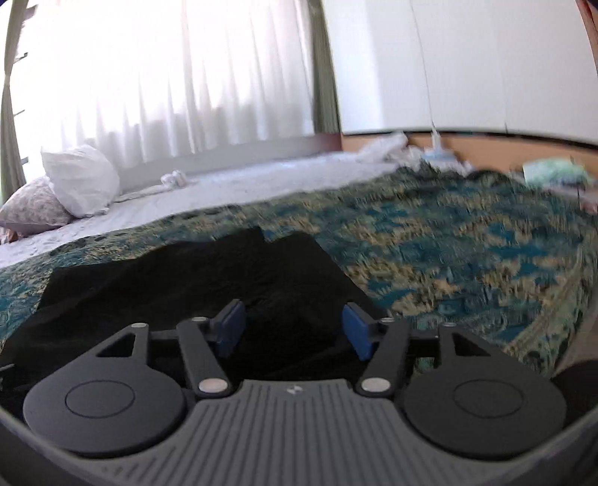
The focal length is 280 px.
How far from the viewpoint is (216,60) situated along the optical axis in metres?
1.50

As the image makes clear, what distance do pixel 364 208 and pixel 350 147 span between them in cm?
139.4

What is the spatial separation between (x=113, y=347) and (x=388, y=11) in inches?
63.56

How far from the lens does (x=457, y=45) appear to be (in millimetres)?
775

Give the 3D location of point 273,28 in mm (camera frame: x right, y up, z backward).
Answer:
(-152, 1494, -1555)

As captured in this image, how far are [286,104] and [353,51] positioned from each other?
23.51 inches

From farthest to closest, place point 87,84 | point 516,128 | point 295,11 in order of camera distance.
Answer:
point 295,11
point 87,84
point 516,128

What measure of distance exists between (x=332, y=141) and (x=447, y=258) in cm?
176.5

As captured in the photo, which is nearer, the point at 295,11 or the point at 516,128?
the point at 516,128

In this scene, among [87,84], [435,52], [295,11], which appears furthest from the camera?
[295,11]

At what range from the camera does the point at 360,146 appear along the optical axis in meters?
1.66

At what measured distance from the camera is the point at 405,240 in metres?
0.35

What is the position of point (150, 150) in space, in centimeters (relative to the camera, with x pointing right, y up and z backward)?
(-90.8, 56.2, -152.7)

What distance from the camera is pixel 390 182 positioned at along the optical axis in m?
0.69

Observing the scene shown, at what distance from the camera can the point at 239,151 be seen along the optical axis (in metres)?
1.75

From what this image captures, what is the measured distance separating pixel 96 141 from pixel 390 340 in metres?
1.95

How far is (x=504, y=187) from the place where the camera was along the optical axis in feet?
1.59

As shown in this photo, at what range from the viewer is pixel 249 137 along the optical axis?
174.9 cm

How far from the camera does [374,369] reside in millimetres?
63

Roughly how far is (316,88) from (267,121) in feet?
1.45

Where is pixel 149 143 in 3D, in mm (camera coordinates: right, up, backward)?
(-912, 609, -1513)

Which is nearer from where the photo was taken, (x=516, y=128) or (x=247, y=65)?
(x=516, y=128)

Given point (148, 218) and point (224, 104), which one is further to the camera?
point (224, 104)
